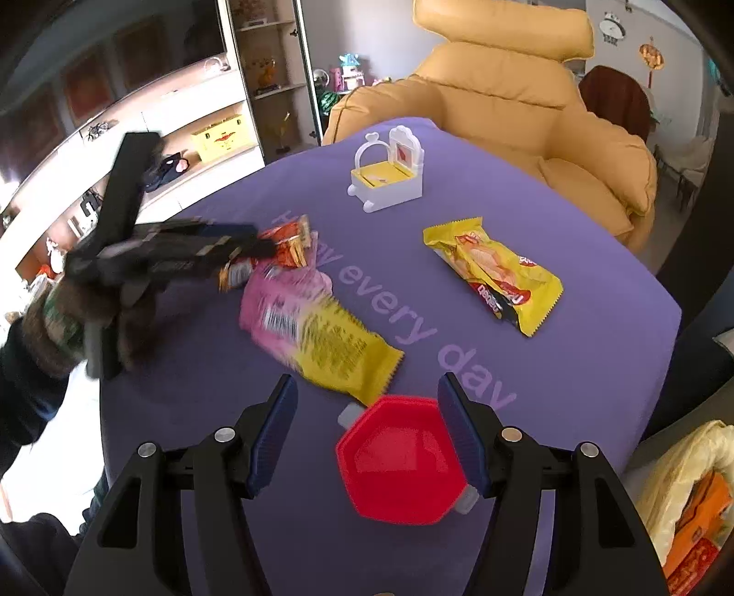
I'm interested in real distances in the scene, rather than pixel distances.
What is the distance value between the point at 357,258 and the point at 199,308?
15.6 cm

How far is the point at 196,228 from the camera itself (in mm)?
221

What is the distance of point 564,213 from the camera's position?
0.277 m

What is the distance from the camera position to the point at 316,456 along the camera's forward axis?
0.508ft

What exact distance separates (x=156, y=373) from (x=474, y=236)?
1.012 ft

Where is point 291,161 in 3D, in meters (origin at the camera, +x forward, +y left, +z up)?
(0.389, 0.117, 0.230)

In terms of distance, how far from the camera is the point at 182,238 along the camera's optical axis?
0.162 m

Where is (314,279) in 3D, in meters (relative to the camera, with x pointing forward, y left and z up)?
(0.196, 0.037, 0.020)

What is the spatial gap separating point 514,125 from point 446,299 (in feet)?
2.466

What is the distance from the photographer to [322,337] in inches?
6.86

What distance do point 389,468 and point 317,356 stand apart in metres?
0.080

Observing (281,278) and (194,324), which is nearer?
(281,278)

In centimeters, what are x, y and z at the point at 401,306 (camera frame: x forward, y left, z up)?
(21.6, -2.6, 0.2)

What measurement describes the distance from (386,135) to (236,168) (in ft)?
4.596

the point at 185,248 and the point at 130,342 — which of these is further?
the point at 130,342

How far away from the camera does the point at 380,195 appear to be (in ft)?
0.923

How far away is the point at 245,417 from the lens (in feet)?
0.274

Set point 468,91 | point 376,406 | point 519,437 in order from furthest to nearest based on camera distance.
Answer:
point 468,91, point 376,406, point 519,437

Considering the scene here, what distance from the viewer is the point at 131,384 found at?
0.610 ft

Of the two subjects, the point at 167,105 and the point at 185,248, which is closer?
the point at 185,248

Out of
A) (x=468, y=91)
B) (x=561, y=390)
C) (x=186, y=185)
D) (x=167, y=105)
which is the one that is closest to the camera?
(x=561, y=390)

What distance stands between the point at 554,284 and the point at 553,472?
0.187m

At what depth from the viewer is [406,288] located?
22.6 centimetres
